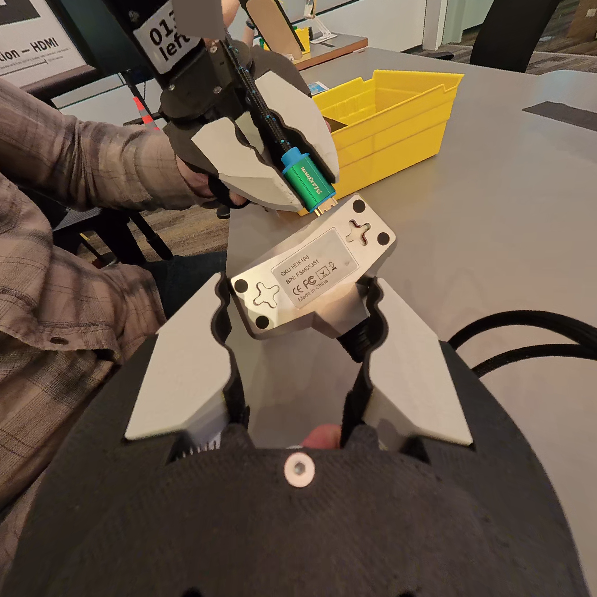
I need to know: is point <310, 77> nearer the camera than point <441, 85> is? no
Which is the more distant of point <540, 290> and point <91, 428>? point <540, 290>
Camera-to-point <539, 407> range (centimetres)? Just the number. 17.5
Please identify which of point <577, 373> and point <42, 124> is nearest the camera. point <577, 373>
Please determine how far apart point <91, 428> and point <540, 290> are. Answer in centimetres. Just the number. 32.3
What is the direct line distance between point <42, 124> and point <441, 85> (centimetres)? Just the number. 50.4
